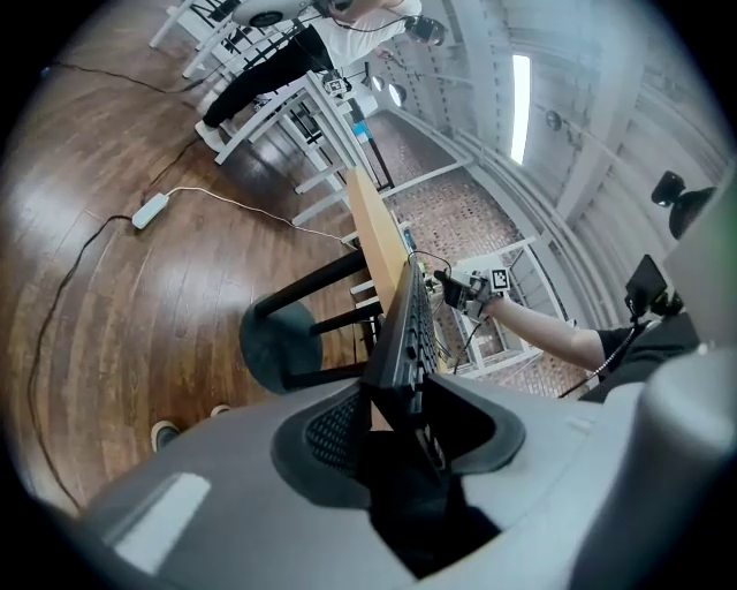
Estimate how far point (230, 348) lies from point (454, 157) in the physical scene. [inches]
165.5in
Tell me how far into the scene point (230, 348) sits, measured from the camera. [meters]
0.596m
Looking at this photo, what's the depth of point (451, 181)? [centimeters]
262.6cm
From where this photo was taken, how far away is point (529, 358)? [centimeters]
153.8cm
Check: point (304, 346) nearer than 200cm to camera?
Yes
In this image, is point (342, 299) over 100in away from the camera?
No
